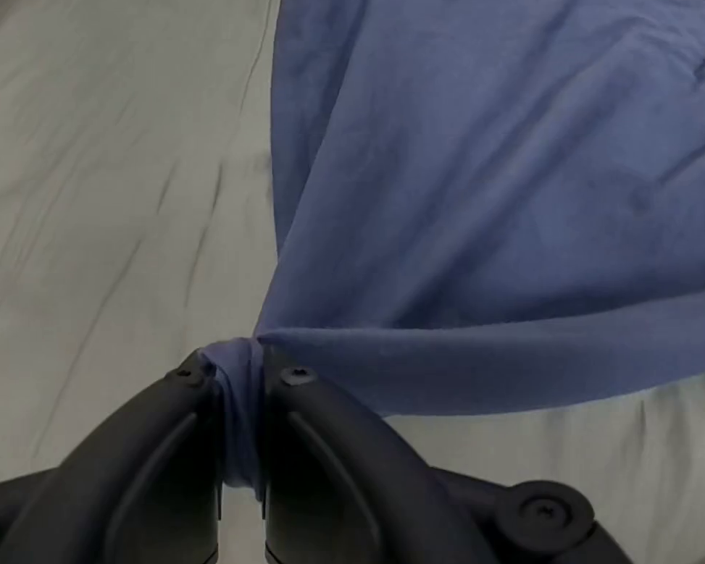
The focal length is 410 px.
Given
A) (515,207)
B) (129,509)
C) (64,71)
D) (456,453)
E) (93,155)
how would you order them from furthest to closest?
(64,71) > (93,155) > (515,207) > (456,453) > (129,509)

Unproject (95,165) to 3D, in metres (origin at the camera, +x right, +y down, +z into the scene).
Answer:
(-0.154, -0.066, 0.207)

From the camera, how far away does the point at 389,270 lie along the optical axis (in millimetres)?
181

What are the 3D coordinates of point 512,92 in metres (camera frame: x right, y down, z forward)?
(0.100, -0.103, 0.218)

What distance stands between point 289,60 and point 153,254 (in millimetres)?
151

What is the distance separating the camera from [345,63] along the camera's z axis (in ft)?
0.760

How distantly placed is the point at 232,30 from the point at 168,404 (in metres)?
0.279

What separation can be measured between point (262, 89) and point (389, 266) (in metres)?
0.140

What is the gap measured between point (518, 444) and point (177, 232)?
0.189 meters

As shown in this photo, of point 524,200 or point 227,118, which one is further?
point 227,118

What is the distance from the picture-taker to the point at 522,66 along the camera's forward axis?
226 mm

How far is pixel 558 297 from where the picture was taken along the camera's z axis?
17.4 cm

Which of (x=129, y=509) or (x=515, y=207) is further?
(x=515, y=207)

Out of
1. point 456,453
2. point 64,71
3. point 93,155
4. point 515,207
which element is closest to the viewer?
point 456,453

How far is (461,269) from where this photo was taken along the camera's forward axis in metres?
0.179

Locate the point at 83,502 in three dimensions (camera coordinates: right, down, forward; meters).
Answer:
(-0.038, 0.037, 0.050)

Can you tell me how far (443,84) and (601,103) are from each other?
0.346 feet

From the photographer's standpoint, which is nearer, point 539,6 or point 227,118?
point 227,118

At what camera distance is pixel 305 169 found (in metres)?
0.206

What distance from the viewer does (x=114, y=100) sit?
0.228 m

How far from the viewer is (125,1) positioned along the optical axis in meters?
0.281

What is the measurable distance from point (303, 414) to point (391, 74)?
208 millimetres

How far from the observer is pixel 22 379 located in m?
0.157
